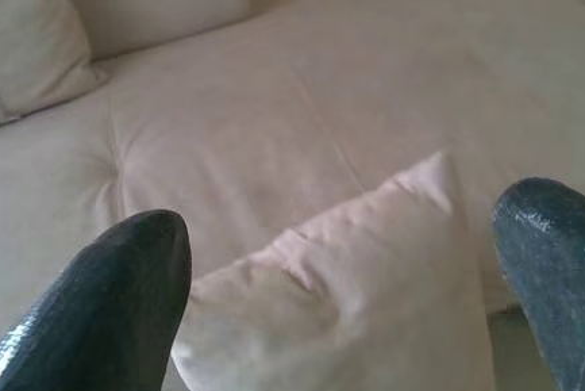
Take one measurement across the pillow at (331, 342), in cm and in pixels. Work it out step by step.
True size ≈ 26.5 cm
Edge pixels: (178, 368), (484, 317)
Size in pixels = sqrt((484 - 178)^2 + (368 - 317)^2) = 310 px
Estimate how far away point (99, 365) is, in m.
0.06
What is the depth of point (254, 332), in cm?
40.0
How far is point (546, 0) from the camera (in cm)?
96.6
